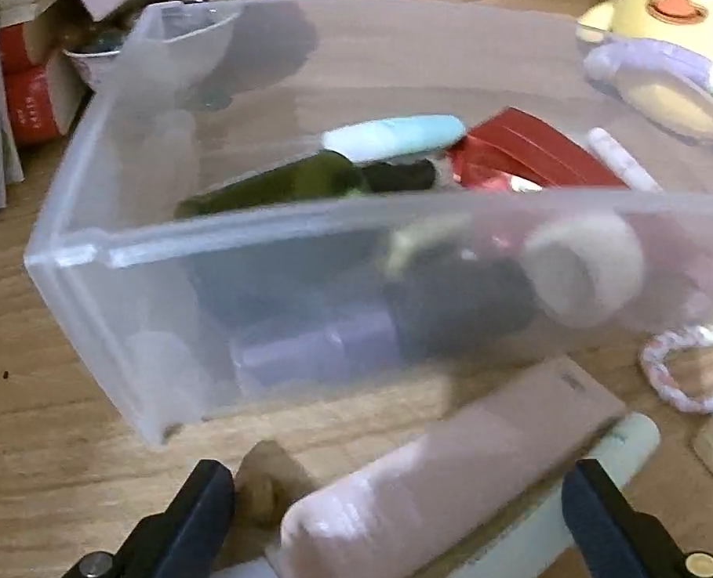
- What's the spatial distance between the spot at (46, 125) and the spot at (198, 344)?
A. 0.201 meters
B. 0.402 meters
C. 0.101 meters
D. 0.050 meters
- A
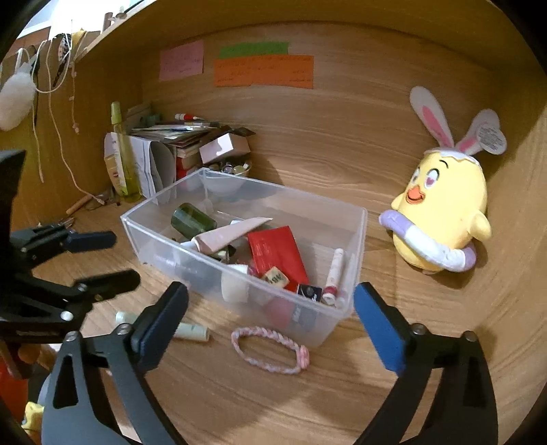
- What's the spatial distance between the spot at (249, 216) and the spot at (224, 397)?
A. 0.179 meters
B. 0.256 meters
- B
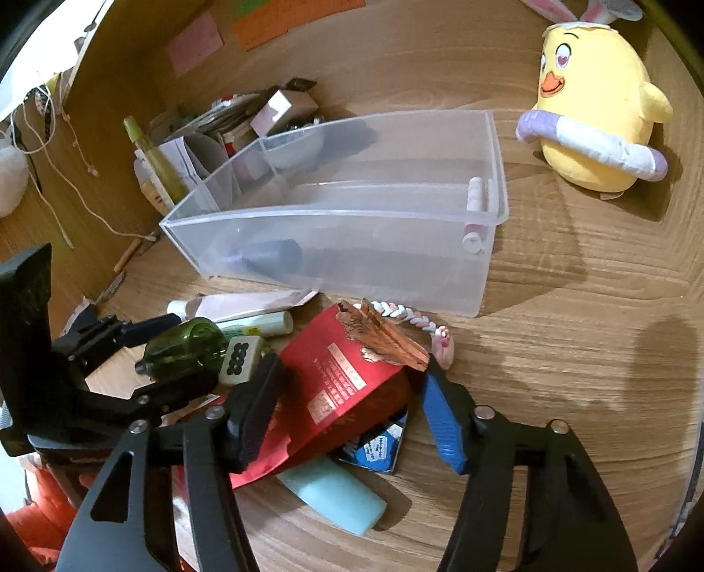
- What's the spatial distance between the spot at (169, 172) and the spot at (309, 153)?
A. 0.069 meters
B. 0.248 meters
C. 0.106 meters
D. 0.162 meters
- B
